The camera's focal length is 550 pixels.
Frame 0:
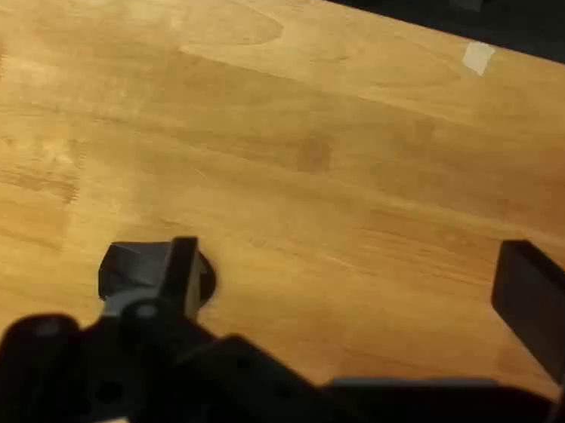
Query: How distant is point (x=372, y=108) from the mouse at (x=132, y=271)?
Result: About 25 cm.
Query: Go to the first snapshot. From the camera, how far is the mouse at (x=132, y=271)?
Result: About 47 cm.
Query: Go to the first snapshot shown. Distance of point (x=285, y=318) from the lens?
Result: About 52 cm.
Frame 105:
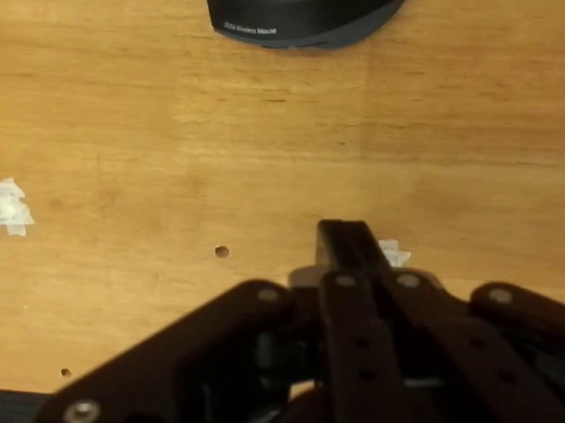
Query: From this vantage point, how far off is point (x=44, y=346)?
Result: About 42 cm.
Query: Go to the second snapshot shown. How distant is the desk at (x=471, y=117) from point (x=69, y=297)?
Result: About 29 cm.
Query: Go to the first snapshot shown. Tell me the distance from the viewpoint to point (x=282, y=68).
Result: About 48 cm.
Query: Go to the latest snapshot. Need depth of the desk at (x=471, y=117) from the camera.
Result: About 32 cm.
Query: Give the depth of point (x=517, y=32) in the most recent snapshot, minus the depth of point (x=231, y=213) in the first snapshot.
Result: -20 cm.
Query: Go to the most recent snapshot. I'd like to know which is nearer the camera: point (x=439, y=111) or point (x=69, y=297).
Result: Point (x=439, y=111).
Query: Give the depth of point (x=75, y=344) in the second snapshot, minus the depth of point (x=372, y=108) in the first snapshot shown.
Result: -8 cm.
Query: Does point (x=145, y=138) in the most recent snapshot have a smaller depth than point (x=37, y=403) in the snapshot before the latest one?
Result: No.
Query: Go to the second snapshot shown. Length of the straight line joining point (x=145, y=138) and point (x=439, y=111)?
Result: About 17 cm.
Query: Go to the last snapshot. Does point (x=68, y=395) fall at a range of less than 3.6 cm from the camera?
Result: No.
